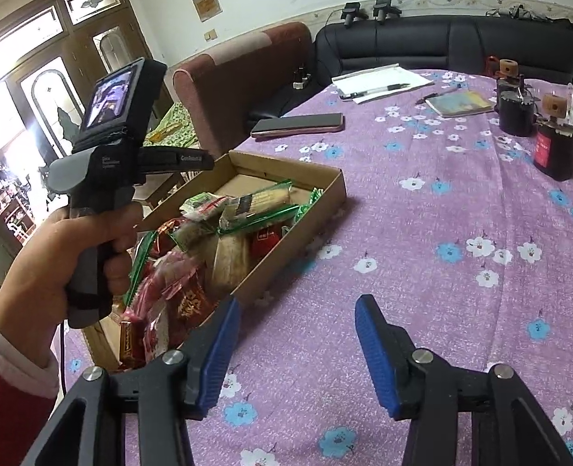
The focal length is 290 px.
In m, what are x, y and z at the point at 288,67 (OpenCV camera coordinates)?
(0.002, -1.002, 1.520)

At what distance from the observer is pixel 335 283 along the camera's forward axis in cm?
23.4

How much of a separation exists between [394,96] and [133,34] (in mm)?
3331

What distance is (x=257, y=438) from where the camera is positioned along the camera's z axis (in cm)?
15.5

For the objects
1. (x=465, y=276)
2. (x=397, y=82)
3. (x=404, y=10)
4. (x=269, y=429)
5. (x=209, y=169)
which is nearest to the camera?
(x=269, y=429)

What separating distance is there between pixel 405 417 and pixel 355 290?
0.535ft

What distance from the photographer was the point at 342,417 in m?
0.153

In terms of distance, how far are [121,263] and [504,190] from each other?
14.56 inches

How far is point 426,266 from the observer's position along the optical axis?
0.214 metres

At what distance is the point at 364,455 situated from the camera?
5.08 inches

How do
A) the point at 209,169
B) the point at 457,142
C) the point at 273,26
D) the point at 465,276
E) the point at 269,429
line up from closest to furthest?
1. the point at 269,429
2. the point at 465,276
3. the point at 209,169
4. the point at 457,142
5. the point at 273,26

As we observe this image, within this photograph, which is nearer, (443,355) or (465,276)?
(443,355)

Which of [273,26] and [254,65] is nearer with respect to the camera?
[254,65]

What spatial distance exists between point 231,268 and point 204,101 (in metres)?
1.228

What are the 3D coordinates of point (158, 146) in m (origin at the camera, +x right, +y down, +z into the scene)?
(-0.098, -0.065, 0.194)

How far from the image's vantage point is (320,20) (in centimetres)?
149.2

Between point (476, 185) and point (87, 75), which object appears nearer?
point (476, 185)

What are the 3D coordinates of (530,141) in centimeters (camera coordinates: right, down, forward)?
(34.0, -12.6, 27.2)

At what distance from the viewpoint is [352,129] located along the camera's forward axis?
1.406ft

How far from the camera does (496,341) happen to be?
14.8 centimetres

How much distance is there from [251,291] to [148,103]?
0.173 meters

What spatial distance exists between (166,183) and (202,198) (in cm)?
107.7

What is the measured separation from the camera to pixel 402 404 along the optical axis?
2.42 inches
